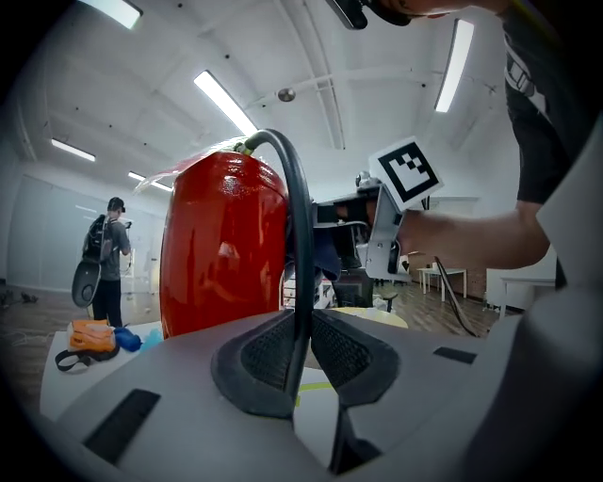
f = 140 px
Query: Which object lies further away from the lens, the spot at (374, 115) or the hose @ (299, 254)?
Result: The spot at (374, 115).
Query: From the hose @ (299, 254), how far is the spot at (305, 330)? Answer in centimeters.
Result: 6 cm.
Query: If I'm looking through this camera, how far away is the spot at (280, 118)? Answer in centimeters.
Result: 216 cm.
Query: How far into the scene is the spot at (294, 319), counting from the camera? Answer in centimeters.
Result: 10 cm.
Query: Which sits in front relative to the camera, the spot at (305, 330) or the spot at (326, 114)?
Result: The spot at (305, 330).
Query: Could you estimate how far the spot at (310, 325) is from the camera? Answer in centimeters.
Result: 10 cm.
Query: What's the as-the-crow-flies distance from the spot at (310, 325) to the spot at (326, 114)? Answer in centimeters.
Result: 285 cm.
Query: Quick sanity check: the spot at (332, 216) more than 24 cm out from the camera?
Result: No.
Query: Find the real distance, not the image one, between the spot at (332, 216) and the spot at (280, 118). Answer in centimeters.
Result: 306 cm.
